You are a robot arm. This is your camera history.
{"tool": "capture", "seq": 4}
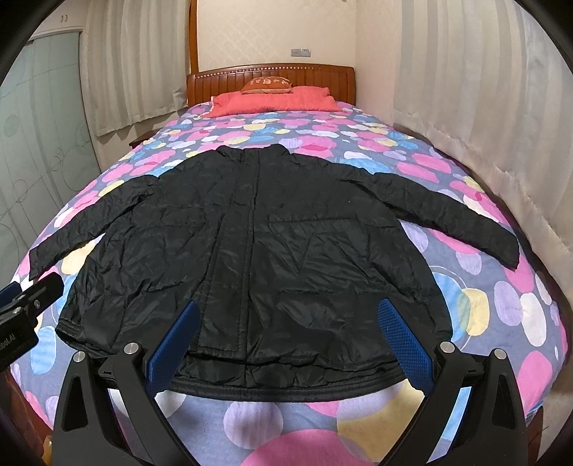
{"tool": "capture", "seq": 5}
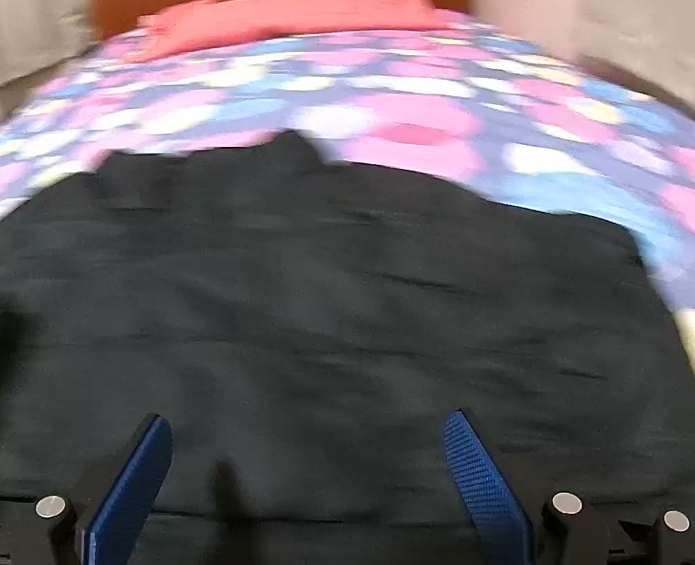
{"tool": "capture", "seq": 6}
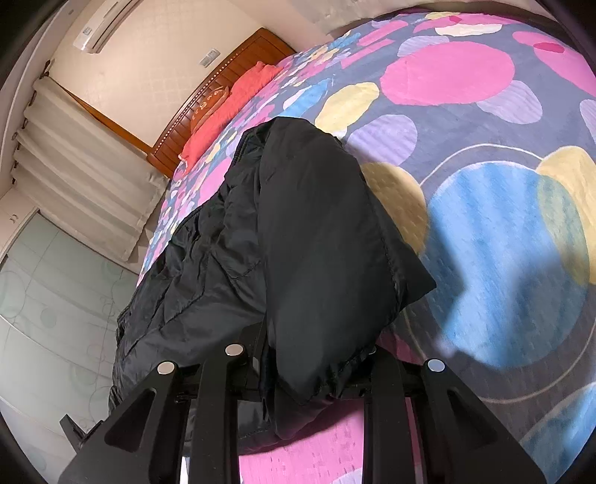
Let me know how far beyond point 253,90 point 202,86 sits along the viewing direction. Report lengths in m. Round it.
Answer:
0.25 meters.
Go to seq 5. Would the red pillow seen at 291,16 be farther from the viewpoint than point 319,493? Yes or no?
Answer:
Yes.
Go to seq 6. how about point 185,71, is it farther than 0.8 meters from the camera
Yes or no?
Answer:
Yes.
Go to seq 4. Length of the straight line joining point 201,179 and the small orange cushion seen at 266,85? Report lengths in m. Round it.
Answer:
1.24 meters.
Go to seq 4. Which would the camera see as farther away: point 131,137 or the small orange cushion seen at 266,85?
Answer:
Point 131,137.
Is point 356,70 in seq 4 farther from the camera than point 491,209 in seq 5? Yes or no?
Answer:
Yes.
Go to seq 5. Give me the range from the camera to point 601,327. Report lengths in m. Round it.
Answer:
0.19 meters.
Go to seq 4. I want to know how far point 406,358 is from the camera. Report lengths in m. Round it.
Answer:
0.07 meters.
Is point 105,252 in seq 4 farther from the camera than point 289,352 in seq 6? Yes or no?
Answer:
Yes.
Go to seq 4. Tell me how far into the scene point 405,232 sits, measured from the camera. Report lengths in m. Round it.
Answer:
0.34 meters.
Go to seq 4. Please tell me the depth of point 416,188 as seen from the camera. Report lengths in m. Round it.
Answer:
0.41 meters.
